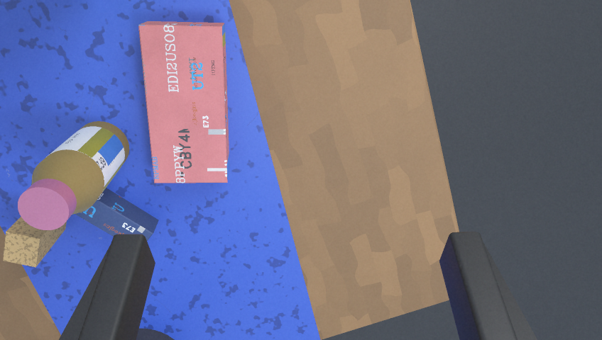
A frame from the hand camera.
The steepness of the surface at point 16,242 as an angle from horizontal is 0°.
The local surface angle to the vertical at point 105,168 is 0°.
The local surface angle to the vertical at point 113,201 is 0°.
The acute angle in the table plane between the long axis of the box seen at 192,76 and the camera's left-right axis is 88°.
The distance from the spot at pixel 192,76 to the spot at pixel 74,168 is 0.106 meters.
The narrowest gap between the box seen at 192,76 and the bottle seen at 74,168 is 0.025 meters.
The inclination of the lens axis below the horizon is 67°.
